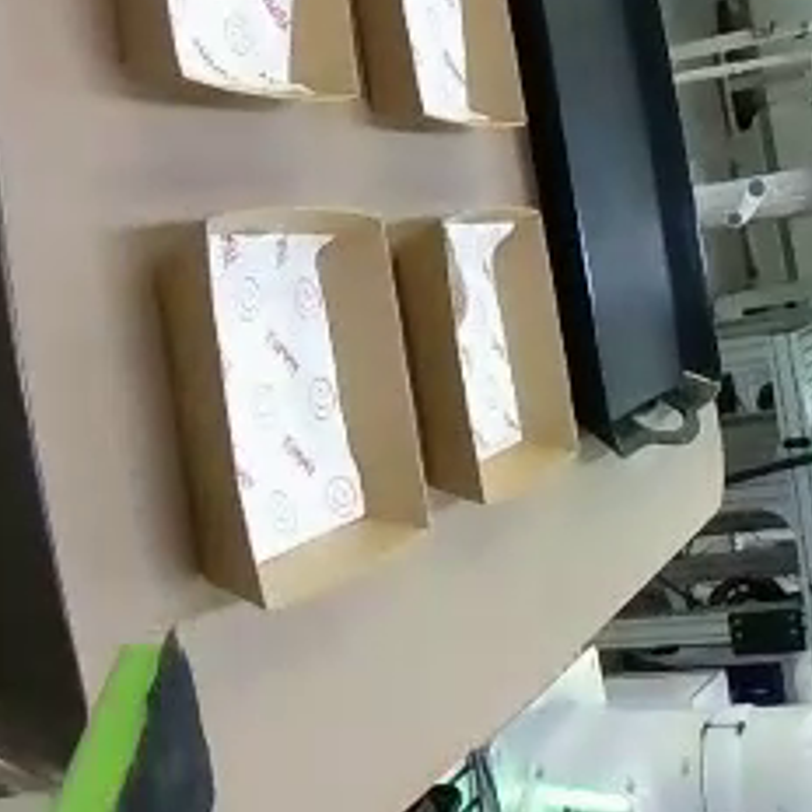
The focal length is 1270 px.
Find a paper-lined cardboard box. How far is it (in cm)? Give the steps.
Pixel: (505, 285)
Opposite edges: (463, 214), (508, 493)
Apparent span = sqrt((508 - 463)**2 + (493 - 214)**2) = 283 px
Actual span ~ 15.0 cm
Depth = focal length * actual span / apparent span = 1270 * 15.0 / 283 = 67.3 cm
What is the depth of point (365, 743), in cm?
52.3
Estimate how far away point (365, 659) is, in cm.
53.4
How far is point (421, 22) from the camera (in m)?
0.690
